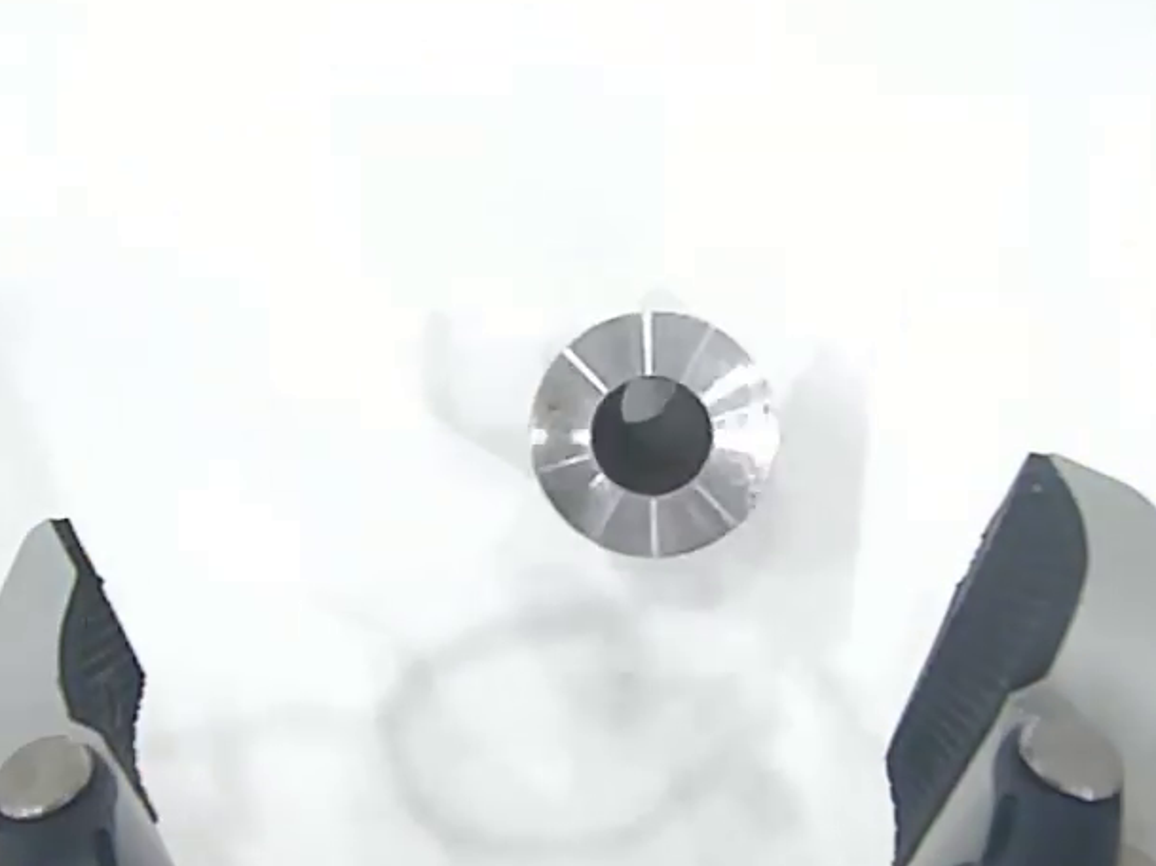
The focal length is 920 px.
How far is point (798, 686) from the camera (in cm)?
19.3
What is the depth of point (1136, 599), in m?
0.078
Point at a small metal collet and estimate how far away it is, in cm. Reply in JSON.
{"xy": [648, 432], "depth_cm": 13.8}
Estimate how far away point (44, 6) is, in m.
0.198
